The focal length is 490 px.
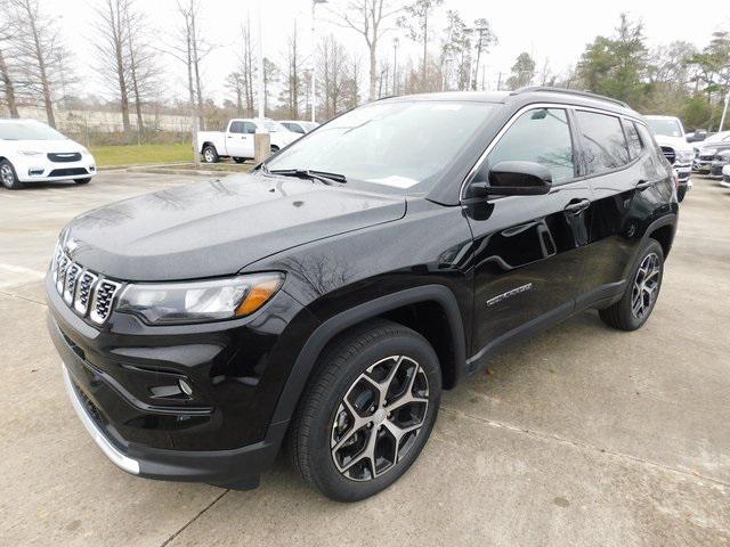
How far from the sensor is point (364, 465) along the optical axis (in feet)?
6.89

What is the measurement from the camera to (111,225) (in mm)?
2082

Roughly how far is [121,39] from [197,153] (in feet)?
56.1

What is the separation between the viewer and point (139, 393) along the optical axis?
1637 millimetres

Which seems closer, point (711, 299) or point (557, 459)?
point (557, 459)

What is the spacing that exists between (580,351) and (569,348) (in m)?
0.07

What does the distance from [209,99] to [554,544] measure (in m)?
40.4

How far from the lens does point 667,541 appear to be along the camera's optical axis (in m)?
1.96

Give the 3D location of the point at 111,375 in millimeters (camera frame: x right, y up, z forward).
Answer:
(-862, -347, 1672)

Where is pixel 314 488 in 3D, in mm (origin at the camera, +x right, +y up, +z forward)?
(-203, -860, 1969)

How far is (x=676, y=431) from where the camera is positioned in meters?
2.67

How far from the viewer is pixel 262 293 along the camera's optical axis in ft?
5.38

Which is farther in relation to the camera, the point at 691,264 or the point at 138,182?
the point at 138,182

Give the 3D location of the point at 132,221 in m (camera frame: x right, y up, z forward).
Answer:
(-0.98, 0.22, 2.07)

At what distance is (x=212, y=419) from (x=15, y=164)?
1193 cm

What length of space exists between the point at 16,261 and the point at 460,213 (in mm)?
5291

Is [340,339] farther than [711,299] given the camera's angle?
No

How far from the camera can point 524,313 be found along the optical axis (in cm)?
267

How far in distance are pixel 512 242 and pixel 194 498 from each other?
73.6 inches

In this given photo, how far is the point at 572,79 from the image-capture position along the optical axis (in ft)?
141

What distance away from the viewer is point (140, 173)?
638 inches

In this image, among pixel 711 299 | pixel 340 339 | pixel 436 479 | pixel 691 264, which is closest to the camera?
pixel 340 339

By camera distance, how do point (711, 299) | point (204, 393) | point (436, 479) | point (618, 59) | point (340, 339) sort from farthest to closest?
point (618, 59) → point (711, 299) → point (436, 479) → point (340, 339) → point (204, 393)
